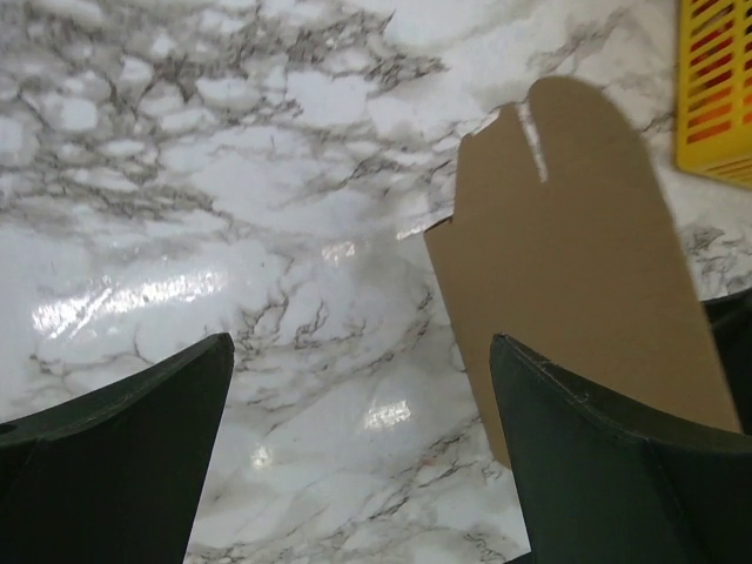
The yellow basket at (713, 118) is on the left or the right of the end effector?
Right, that's it.

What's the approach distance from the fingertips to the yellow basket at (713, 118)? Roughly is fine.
Around 10 inches forward.

